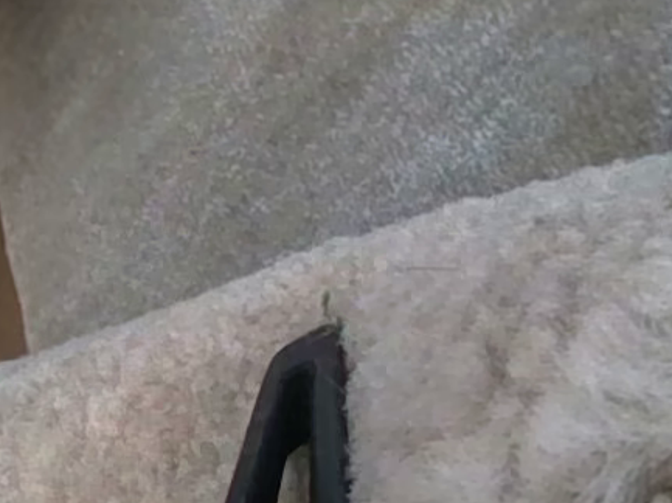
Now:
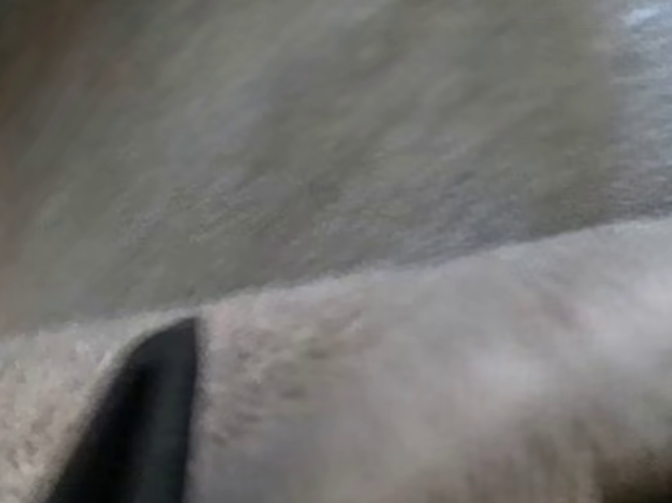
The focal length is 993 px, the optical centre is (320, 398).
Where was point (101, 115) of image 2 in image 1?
[120, 11]
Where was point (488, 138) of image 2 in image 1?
[523, 19]
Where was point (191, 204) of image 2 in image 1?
[207, 105]
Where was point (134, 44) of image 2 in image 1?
out of view
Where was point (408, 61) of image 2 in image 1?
out of view
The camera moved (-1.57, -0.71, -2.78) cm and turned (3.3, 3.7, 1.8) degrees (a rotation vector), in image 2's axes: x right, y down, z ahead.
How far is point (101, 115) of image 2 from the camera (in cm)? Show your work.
In image 1: (120, 11)
Lens distortion: small
Corrected for the turn = (120, 11) rotated by (-3.3, -3.7, -1.8) degrees = (46, 77)
Disparity in x = 46 - 101 = -55 px
Pixels from centre = 46 - 320 = -274 px
Depth = (focal length * move right - pixels from centre * move ahead) / disparity = (993 * (-1.57) - (-274) * (-2.78)) / (-55) = (-1559.01 - 761.72) / (-55) = -2320.73 / (-55) = 42.2 cm
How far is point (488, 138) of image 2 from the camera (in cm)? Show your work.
In image 1: (523, 19)
Lens distortion: small
Corrected for the turn = (523, 19) rotated by (-3.3, -3.7, -1.8) degrees = (443, 82)
Disparity in y = 82 - 138 = -56 px
Pixels from centre = 82 - 398 = -316 px
Depth = (focal length * move down - pixels from centre * move ahead) / disparity = (993 * (-0.71) - (-316) * (-2.78)) / (-56) = (-705.03 - 878.48) / (-56) = -1583.51 / (-56) = 28.3 cm
